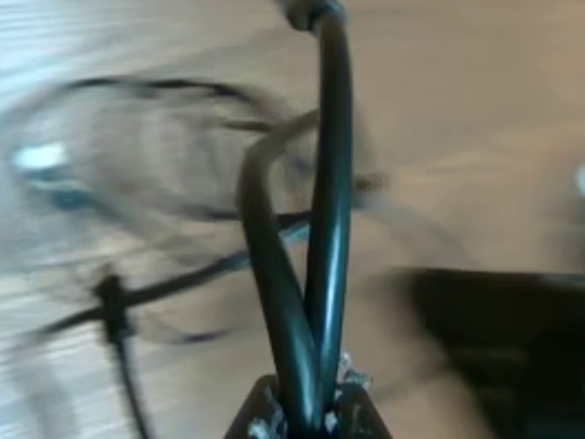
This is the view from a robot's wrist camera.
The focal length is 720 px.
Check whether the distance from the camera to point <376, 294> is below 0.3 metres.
No
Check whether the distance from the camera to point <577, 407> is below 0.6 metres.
Yes
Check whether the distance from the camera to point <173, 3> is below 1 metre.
Yes
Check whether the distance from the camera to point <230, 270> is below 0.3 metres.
No
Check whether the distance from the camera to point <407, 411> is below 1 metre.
Yes
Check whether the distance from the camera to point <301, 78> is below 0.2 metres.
No
